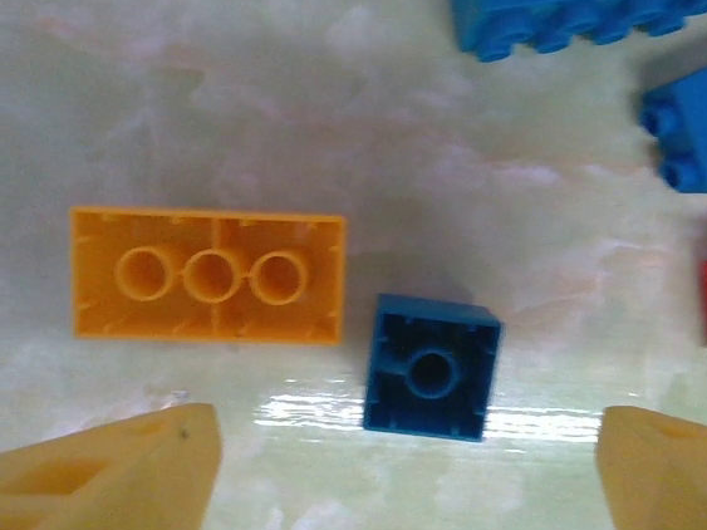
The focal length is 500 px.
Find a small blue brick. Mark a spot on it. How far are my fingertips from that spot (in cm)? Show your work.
Where the fingertips would meet: pixel (407, 400), depth ~ 9.5 cm
Small blue brick: pixel (433, 349), depth ~ 12.5 cm
Ahead = object depth - fingertip depth = 12.5 - 9.5 = 3.0 cm
Right of the fingertips ~ 0.7 cm
Down from the fingertips ~ -0.3 cm
Distance = sqrt(ahead**2 + right**2 + down**2) = sqrt(3.0**2 + 0.7**2 + (-0.3)**2) = 3.1 cm
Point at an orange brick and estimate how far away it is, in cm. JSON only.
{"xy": [160, 274], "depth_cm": 12.5}
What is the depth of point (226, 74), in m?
0.134
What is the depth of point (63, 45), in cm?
13.1
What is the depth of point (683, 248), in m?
0.148
